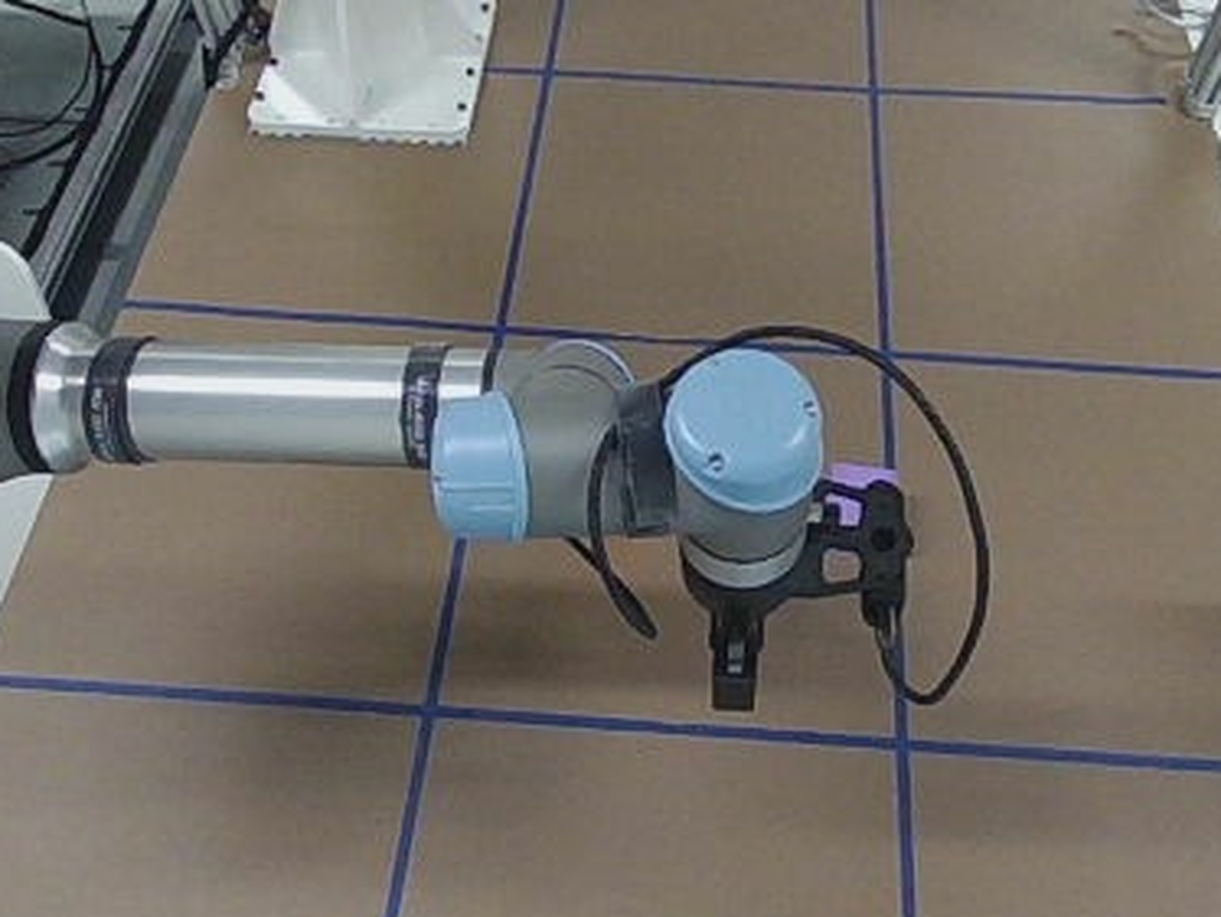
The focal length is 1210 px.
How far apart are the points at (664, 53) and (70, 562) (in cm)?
88.8
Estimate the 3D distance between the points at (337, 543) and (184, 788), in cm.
24.0
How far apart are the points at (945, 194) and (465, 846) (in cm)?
85.5
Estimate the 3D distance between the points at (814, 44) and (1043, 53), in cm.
28.4
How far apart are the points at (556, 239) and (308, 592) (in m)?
0.465
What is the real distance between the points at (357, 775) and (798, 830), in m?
0.362
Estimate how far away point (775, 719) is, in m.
1.017
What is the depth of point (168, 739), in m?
1.007
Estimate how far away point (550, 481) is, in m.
0.586
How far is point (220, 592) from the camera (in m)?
1.086
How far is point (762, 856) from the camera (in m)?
0.955
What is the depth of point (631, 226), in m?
1.337
